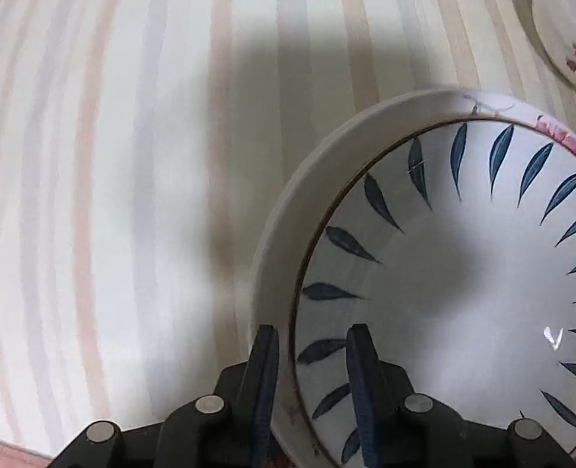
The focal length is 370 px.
Of the two, the blue-leaf bowl at (461, 288) and the white floral plate at (312, 219), which is closest to the camera? Reply in plain English.
=> The white floral plate.
I want to know how far the point at (573, 252) is from the white floral plate at (312, 219). Answer in inches. Round it. Reply in plain English.
=> Around 5 in.
Please identify which of the point at (321, 178) and the point at (64, 138) is nearest the camera. Reply in plain English.
=> The point at (321, 178) is closer.
Depth estimate for the point at (573, 252), please. Answer in inches. Round it. Reply in plain English.
=> Roughly 5 in from the viewpoint.
Looking at this photo, what's the depth of the point at (450, 159)? Answer in inches. Round it. Reply in plain English.
=> Maybe 5 in.
distance from camera to the point at (482, 168)? Answer in inches. Round it. Reply in plain English.
=> Approximately 5 in.
